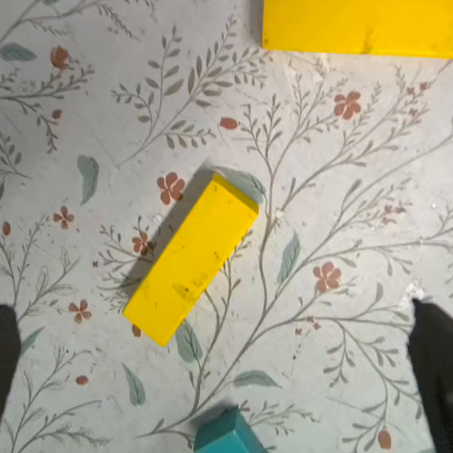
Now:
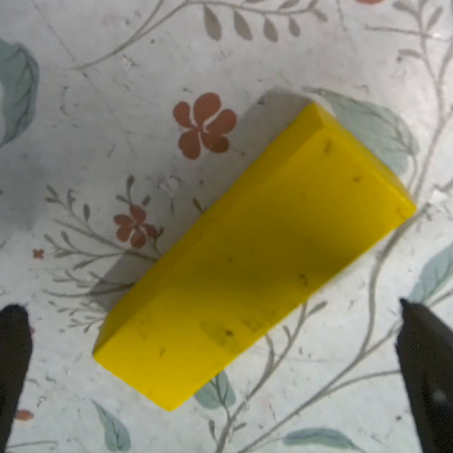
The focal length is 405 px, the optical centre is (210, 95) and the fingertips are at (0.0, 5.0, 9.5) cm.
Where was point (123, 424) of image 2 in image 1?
[140, 381]
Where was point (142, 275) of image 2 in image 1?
[146, 271]
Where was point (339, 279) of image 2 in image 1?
[242, 263]
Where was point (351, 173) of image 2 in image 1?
[226, 199]
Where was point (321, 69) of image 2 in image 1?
[217, 157]
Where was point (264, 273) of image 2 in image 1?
[198, 252]
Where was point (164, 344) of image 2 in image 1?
[156, 300]
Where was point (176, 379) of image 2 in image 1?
[164, 321]
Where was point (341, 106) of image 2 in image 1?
[228, 173]
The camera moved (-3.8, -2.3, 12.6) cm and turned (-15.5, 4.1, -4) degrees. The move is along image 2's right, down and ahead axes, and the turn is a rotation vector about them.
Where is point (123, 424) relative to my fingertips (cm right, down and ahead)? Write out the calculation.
Same point in image 1: (140, 381)
Lens distortion: small
Corrected for the turn = (140, 381) rotated by (15.5, -4.1, 4) degrees = (107, 238)
Shift in y = 238 - 424 = -186 px
Pixels from centre = 238 - 95 = 143 px
Depth = (focal length * move down - pixels from centre * move ahead) / shift = (405 * (-2.3) - 143 * 12.6) / (-186) = (-931.5 - 1801.8) / (-186) = -2733.3 / (-186) = 14.7 cm
Right of the camera ≈ -3.2 cm
Down from the camera ≈ 11.2 cm
From the fingertips = (right, down, depth) - fingertips = (-3.2, 11.2, 14.7) - (0.0, 5.0, 9.5) = (-3.2, 6.2, 5.2) cm
Between the fingers? no
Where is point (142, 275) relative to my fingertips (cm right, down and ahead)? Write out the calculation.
Same point in image 1: (146, 271)
Lens distortion: small, but non-square pixels can throw off triangulation
Depth by eye ≈ 11.8 cm
Right of the camera ≈ -2.0 cm
Down from the camera ≈ 4.9 cm
From the fingertips = (right, down, depth) - fingertips = (-2.0, 4.9, 11.8) - (0.0, 5.0, 9.5) = (-2.0, -0.1, 2.3) cm
Between the fingers? no
